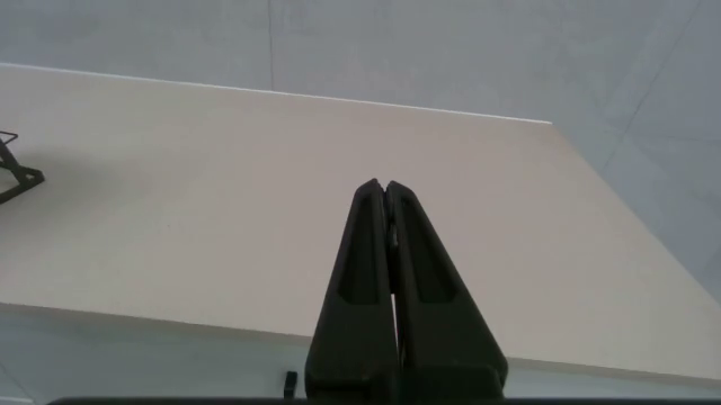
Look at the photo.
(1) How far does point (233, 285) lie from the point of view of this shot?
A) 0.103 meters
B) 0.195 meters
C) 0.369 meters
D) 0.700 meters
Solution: C)
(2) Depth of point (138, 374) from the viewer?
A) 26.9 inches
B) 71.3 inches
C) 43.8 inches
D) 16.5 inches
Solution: D)
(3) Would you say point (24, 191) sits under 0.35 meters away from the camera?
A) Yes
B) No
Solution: B)
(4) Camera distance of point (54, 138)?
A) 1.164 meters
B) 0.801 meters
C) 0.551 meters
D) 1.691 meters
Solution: C)
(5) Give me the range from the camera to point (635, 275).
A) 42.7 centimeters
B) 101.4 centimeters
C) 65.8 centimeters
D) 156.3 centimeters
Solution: A)
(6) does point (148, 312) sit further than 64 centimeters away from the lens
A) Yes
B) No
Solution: B)
